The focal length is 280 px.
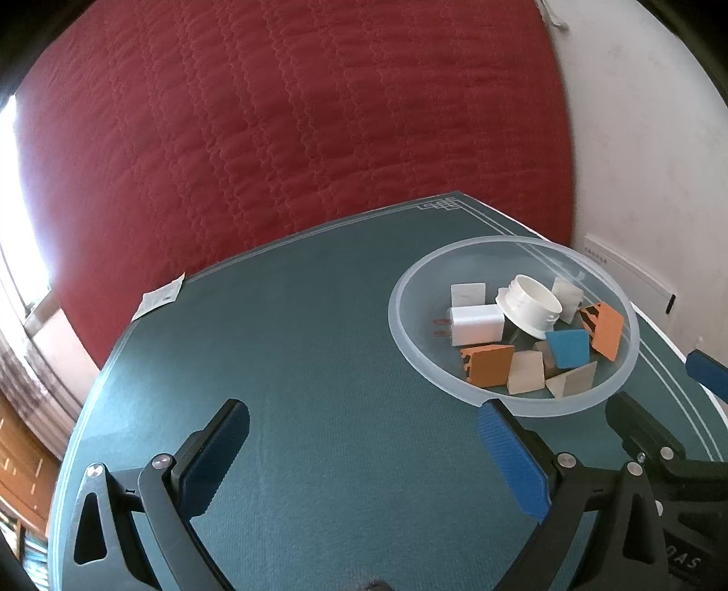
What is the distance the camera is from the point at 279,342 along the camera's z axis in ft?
0.960

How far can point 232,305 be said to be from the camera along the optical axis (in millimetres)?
384

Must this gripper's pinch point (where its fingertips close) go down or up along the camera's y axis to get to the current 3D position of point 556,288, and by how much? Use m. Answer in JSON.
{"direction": "up", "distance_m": 0.060}

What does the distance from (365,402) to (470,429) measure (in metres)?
0.083

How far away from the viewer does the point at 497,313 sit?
201 mm

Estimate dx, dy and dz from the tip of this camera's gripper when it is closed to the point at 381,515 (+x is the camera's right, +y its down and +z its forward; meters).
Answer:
(0.012, 0.085, 0.009)

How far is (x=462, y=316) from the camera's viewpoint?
209 mm

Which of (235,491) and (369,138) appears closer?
(235,491)

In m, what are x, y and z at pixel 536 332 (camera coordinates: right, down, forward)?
(0.134, 0.011, 0.186)

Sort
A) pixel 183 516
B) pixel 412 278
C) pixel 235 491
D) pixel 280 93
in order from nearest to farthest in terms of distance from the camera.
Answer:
pixel 183 516 < pixel 235 491 < pixel 412 278 < pixel 280 93

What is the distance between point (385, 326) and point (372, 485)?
0.502 ft

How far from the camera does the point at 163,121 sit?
1.235ft

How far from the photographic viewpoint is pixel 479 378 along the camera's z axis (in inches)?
7.13

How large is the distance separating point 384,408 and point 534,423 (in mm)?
112

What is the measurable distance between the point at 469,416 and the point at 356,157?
1.793 feet

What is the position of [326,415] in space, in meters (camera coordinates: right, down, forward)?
(-0.028, 0.076, 0.209)

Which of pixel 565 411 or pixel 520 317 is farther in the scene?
pixel 520 317

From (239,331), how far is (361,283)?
0.540 ft

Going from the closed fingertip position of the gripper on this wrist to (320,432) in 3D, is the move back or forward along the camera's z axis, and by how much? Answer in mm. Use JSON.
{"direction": "forward", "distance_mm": 66}

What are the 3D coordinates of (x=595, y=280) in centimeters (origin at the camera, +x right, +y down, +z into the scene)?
(23.3, -3.7, 20.7)

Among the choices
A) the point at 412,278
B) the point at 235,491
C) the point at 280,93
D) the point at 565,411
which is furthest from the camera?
the point at 280,93

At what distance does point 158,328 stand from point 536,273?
575 millimetres

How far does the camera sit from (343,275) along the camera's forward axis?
368 mm

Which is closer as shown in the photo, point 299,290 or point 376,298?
point 376,298

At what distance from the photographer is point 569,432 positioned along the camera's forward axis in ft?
0.466

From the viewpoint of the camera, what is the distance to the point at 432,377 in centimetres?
17.1

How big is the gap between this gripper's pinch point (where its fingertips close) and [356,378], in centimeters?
10.2
